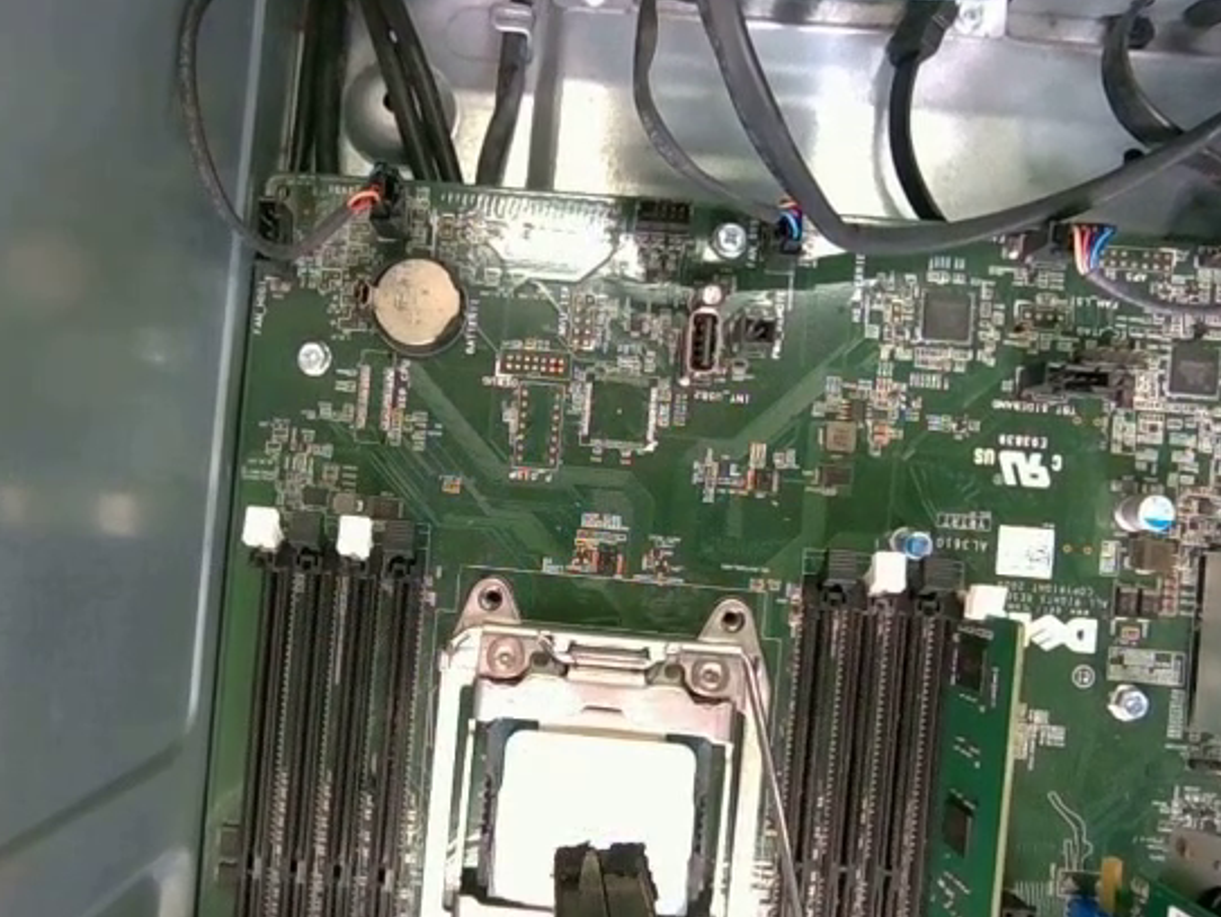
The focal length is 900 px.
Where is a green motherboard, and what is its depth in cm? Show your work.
Pixel: (627, 413)
Opposite edges: (223, 604), (1197, 609)
Apparent span = sqrt((1197 - 223)^2 + (609 - 604)^2) = 974 px
Real span ≈ 22.5 cm
Distance = focal length * real span / apparent span = 900 * 22.5 / 974 = 20.8 cm
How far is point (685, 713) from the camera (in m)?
0.20
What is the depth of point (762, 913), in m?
0.20
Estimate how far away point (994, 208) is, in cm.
21.9
